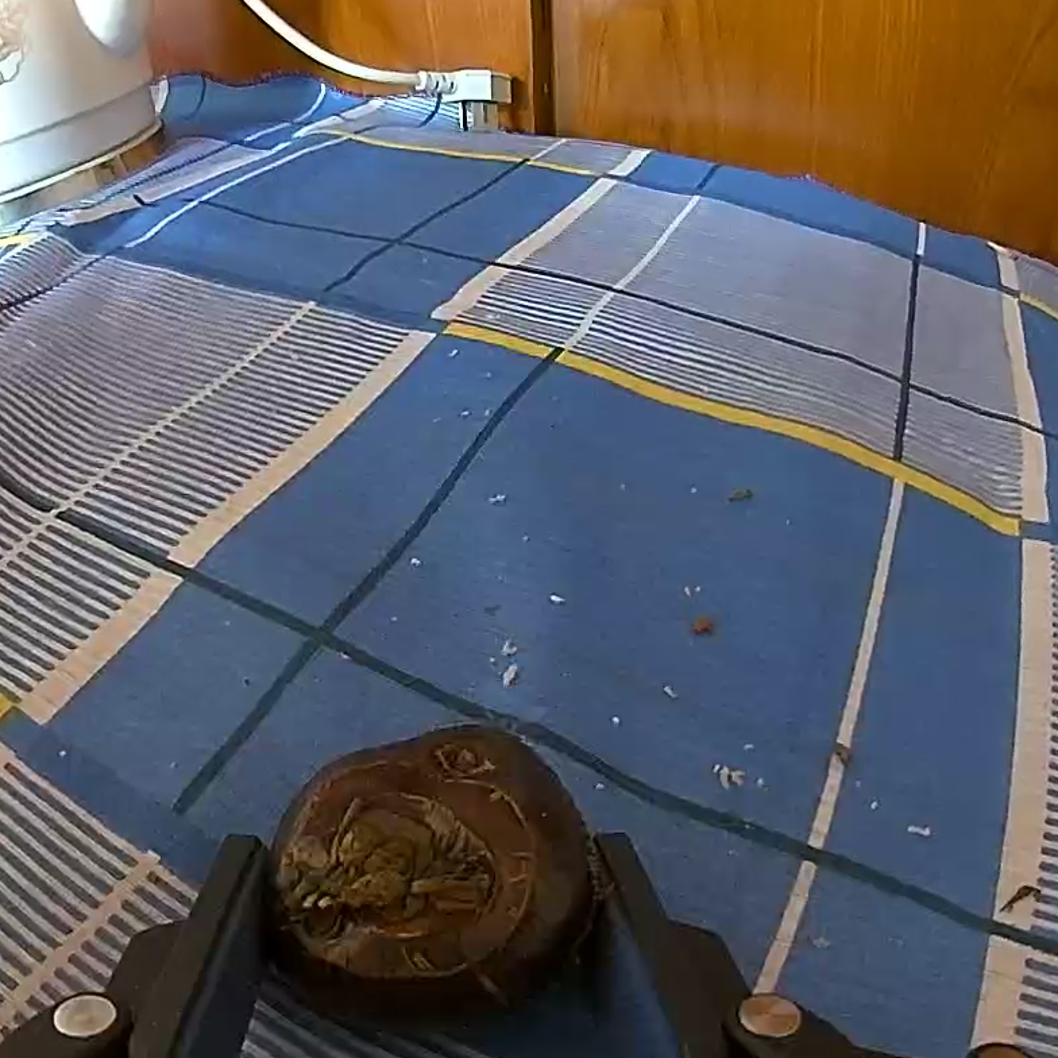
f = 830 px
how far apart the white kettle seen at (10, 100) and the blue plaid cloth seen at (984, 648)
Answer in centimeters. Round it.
around 42 cm
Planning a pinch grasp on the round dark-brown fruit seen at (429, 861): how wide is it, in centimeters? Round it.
around 4 cm
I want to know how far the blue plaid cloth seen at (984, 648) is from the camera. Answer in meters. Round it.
around 0.14 m
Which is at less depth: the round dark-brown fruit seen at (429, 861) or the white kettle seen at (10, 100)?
the round dark-brown fruit
